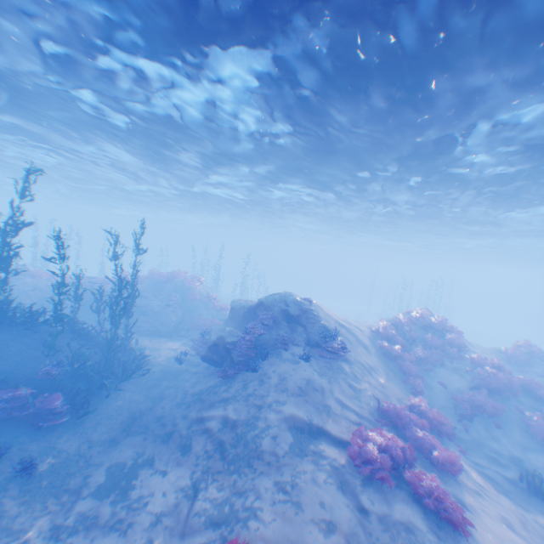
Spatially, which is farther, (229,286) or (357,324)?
(229,286)

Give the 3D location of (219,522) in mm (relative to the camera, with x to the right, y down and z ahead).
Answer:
(-1269, 6076, 6602)

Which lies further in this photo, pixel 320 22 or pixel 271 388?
pixel 271 388

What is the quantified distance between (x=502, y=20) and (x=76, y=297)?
1801cm

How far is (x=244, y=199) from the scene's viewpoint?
93.0 feet

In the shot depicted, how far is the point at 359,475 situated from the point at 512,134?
14.0m

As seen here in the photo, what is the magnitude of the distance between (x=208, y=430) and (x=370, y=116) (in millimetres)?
13401

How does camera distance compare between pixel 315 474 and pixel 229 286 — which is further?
pixel 229 286

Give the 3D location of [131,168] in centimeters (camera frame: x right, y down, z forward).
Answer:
(-1192, -875, 2305)

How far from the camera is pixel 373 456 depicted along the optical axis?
25.7 ft

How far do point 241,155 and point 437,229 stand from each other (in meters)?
24.0

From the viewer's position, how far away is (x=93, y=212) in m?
59.3

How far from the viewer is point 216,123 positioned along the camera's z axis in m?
13.5

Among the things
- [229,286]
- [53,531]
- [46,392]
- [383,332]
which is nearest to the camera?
[53,531]

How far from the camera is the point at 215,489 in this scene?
24.2 ft

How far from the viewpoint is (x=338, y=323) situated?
15.0 metres

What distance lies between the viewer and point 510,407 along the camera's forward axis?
13055mm

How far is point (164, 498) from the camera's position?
727 cm

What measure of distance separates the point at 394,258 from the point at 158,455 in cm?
7107

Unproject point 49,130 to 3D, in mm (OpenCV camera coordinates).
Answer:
(-14109, -8984, 17266)

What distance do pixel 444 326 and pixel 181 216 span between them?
4149 cm

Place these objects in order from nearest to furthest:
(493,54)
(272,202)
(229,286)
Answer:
(493,54), (272,202), (229,286)

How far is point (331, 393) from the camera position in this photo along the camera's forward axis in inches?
408
